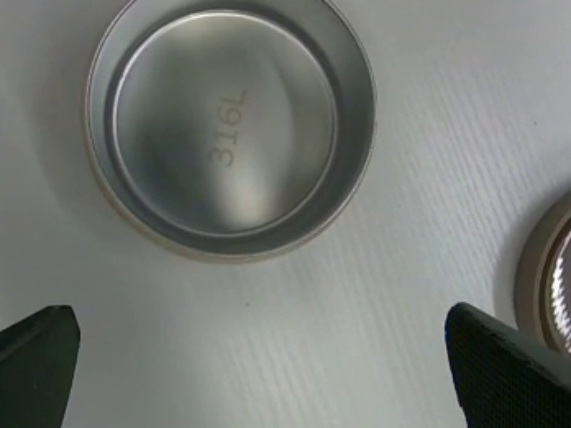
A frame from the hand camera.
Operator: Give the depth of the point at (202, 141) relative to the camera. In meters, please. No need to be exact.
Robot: Roughly 0.28 meters.
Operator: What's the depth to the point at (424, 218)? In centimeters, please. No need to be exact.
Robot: Roughly 30 centimeters.
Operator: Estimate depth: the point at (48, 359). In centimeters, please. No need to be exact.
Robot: Roughly 13 centimeters.
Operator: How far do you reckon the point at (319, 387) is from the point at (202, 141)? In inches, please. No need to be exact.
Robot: Roughly 5 inches.
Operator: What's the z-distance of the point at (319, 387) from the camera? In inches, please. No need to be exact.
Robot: Roughly 12 inches.
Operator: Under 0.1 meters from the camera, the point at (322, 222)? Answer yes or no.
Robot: No.
